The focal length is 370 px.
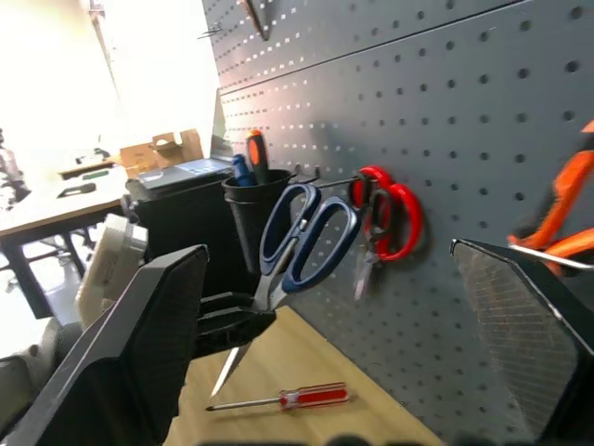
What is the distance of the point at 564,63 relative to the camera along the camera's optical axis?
182mm

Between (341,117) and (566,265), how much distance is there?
0.235 metres

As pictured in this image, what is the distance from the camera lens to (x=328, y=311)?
529mm

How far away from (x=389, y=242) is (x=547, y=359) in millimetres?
279

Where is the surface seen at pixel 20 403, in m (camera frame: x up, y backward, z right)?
(-0.103, -0.208, -0.156)

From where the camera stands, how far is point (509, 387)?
80 millimetres

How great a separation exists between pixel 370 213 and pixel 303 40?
19.7cm

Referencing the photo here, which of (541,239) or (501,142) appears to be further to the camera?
(501,142)

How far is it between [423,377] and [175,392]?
35.3 centimetres

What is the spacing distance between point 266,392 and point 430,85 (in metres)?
0.416

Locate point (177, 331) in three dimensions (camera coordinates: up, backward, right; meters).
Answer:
(-0.024, -0.082, -0.026)

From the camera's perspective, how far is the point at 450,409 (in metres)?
0.347

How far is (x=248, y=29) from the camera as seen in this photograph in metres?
0.484

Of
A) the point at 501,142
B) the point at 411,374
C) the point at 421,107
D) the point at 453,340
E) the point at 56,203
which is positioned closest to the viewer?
the point at 501,142

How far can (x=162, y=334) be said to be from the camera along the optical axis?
0.075 m

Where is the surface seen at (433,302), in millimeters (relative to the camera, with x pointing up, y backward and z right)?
(-69, -321, 124)

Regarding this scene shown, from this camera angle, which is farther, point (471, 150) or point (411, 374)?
point (411, 374)

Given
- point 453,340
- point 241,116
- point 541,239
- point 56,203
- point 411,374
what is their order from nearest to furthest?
point 541,239
point 453,340
point 411,374
point 241,116
point 56,203

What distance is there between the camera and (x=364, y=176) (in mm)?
327

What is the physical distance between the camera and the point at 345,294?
464 mm

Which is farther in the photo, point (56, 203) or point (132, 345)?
point (56, 203)

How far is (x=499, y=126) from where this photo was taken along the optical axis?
22.0 centimetres
